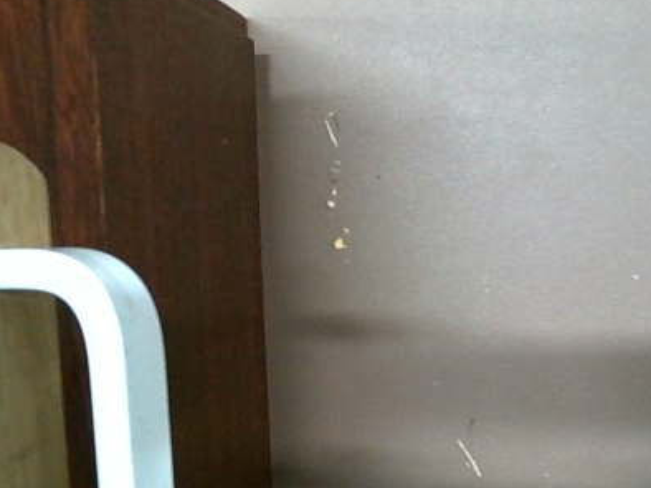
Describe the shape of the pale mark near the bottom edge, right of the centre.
It is a thin, straight, slanted line.
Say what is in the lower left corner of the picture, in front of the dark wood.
It is a smooth white curved bar that looks like a handle or frame.
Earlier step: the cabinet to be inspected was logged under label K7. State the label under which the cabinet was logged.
K7
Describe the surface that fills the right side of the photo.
A plain grey surface with small specks
Is the camera closer to the surface at x=387, y=457 than to the surface at x=618, y=321?
No.
Estimate depth: the surface at x=136, y=73. Reply in plain English.
Depth: 19.5 cm.
The surface at x=407, y=311 is how far from the camera? Reply in plain English.
The surface at x=407, y=311 sits about 25.4 cm away.
Depth of the white bar handle seen at x=137, y=434 from the viewer? Reply in plain English.
The camera is 11.6 cm from the white bar handle seen at x=137, y=434.
